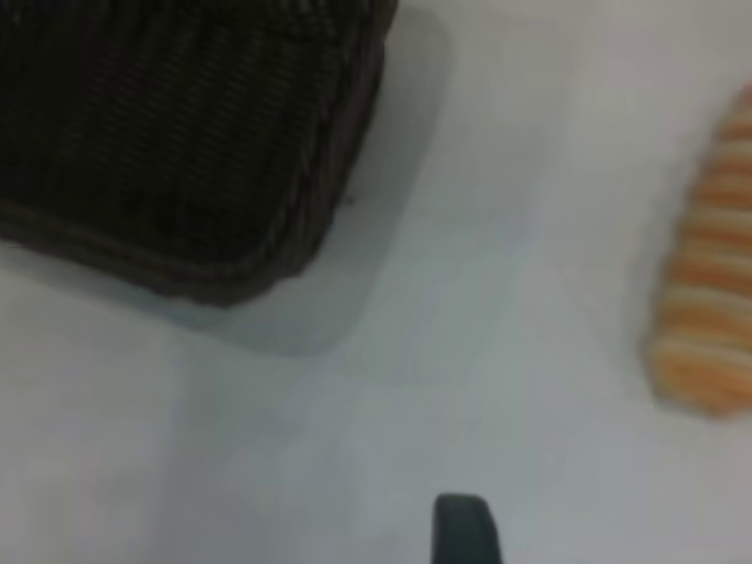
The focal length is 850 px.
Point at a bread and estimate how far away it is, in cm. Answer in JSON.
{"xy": [717, 343], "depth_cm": 33.5}
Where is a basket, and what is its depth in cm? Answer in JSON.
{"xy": [158, 143], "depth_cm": 46.5}
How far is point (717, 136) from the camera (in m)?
0.37
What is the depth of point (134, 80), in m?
0.48
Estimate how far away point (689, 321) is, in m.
0.34
